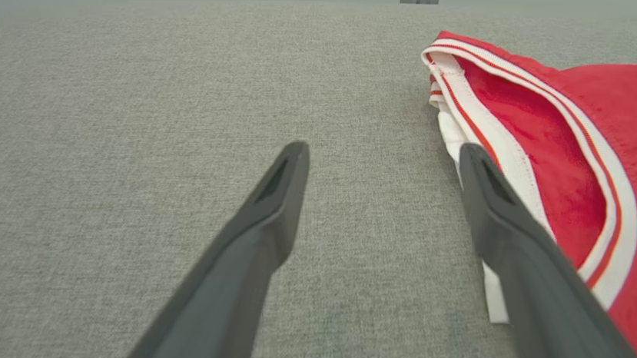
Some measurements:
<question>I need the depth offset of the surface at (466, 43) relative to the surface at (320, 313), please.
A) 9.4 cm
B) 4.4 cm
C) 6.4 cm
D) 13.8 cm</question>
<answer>B) 4.4 cm</answer>
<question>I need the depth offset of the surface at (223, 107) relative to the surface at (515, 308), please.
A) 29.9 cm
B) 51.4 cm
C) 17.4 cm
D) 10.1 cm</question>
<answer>C) 17.4 cm</answer>
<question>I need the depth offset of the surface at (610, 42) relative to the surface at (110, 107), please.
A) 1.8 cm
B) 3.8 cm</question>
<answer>B) 3.8 cm</answer>
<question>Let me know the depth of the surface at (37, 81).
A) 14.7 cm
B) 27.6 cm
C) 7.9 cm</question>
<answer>B) 27.6 cm</answer>
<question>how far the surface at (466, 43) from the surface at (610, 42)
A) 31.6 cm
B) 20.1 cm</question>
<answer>B) 20.1 cm</answer>
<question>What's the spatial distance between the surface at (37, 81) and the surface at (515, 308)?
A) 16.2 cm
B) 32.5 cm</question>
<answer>B) 32.5 cm</answer>
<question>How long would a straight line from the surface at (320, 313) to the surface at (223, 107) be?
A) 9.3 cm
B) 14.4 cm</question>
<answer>B) 14.4 cm</answer>
